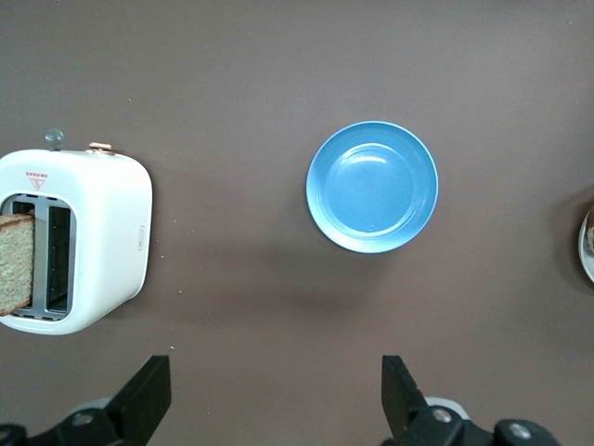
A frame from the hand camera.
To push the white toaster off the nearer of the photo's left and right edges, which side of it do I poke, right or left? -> Right
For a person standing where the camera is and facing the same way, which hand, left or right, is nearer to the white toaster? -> Left
